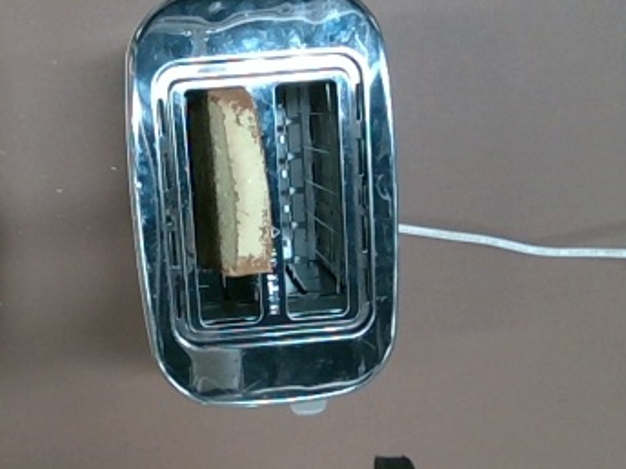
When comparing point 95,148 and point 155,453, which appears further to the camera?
point 155,453

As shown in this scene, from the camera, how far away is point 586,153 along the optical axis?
63.1cm

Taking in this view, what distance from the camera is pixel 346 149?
0.414 meters

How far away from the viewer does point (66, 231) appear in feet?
1.866

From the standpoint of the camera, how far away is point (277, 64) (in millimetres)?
393

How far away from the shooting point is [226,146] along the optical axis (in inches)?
14.38

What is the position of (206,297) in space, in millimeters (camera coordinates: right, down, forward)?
(-65, 38, 423)

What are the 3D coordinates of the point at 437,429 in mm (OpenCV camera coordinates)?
(108, 174, 652)

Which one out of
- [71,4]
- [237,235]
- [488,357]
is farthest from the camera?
[488,357]

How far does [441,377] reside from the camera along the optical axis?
64.4 cm

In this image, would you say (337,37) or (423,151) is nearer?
(337,37)

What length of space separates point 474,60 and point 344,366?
30.1 centimetres

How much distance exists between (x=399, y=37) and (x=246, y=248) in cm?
29.8

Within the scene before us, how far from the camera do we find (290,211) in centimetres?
44.6

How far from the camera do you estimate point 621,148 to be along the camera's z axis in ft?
2.086

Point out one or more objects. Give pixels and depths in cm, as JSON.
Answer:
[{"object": "bread", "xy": [237, 202], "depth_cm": 36.1}, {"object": "toaster", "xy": [264, 122], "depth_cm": 39.9}]

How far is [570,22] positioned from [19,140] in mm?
466

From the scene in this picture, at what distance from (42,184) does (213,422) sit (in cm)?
25.4
